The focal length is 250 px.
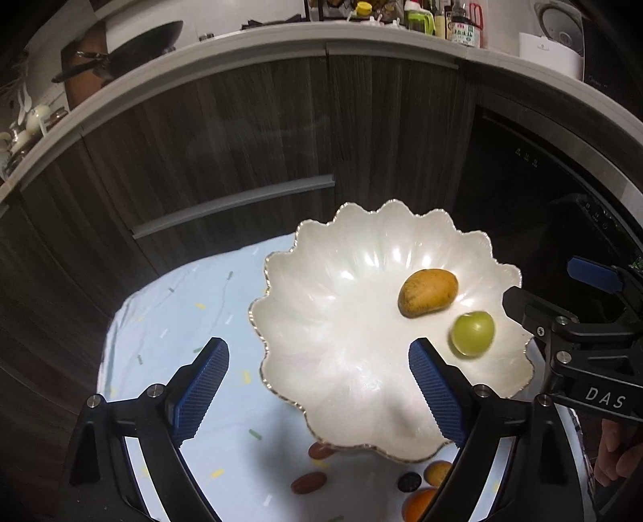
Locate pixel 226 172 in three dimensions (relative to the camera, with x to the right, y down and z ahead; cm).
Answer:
(-21.9, -23.8, 52.1)

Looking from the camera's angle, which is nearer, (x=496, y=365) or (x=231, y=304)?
(x=496, y=365)

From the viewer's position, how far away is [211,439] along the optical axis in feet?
0.624

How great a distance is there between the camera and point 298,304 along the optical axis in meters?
0.263

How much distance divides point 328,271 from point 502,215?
54.8cm

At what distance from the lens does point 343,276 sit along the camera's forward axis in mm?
303

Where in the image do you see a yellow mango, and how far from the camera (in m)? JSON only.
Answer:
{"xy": [428, 298], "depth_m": 0.246}

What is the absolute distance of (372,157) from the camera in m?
0.581

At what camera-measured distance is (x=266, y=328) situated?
21.4cm

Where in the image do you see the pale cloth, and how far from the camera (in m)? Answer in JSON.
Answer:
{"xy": [168, 321], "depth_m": 0.282}

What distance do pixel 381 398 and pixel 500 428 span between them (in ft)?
0.576

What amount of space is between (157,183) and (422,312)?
61.3 cm

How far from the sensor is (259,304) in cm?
22.0

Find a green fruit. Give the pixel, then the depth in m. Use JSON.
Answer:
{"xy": [473, 333], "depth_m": 0.197}

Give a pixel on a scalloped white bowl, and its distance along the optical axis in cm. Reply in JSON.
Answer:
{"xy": [321, 321], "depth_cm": 27.0}

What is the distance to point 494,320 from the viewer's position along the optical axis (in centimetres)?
22.4

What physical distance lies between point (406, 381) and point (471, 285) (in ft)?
0.467

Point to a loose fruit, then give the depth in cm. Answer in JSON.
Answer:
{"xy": [308, 482], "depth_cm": 15.5}

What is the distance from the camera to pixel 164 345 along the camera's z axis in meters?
0.259

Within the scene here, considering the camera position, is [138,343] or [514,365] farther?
[138,343]

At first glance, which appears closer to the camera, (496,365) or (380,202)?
(496,365)

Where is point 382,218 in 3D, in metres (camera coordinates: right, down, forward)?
(0.081, -0.071, 0.305)
